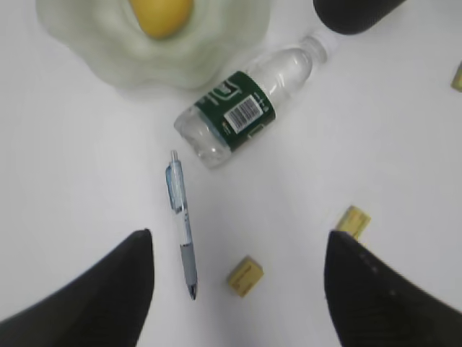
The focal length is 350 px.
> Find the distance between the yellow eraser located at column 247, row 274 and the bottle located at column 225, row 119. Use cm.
15.6
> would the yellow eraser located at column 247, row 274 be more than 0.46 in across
Yes
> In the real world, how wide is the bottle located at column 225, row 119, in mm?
50
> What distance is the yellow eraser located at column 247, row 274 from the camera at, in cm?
35.1
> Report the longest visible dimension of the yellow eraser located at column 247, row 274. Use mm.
33
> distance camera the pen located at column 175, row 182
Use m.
0.348
